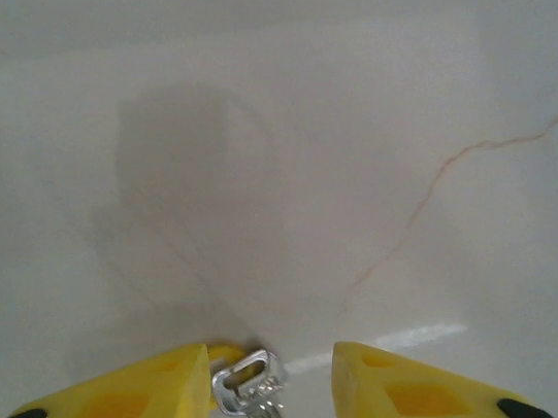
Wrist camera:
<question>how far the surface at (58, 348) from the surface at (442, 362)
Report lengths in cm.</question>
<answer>13.7</answer>
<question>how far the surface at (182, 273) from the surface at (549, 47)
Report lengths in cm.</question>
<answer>14.5</answer>
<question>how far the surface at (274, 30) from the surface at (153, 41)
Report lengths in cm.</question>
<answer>3.5</answer>
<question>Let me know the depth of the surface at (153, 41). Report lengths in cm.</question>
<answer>11.0</answer>
